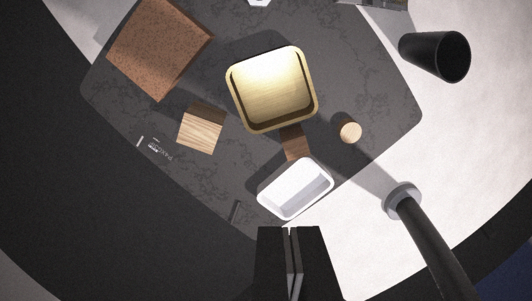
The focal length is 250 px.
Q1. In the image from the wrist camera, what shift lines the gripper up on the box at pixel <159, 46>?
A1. 14.8 centimeters left and 7.6 centimeters up.

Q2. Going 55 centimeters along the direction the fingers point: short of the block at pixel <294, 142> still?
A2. No.

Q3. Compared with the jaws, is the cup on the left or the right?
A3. Right, that's it.

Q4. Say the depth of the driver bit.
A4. I'd estimate 47.9 centimeters.

